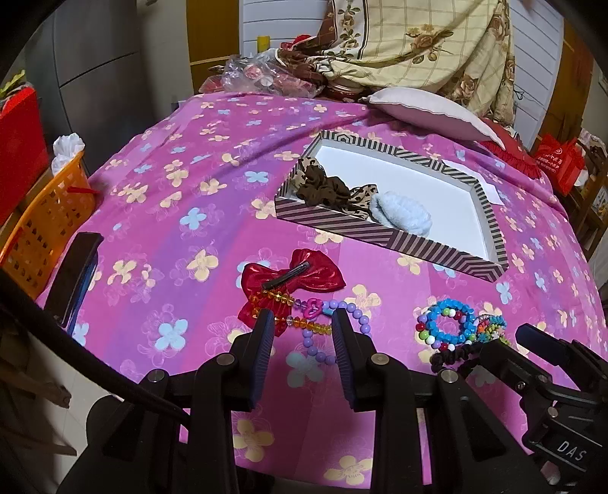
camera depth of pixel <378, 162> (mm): 404
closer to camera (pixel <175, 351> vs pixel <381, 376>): pixel <381, 376>
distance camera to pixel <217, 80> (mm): 741
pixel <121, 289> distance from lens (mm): 224
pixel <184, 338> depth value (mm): 201
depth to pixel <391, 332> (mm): 217
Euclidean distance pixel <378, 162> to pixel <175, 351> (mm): 437
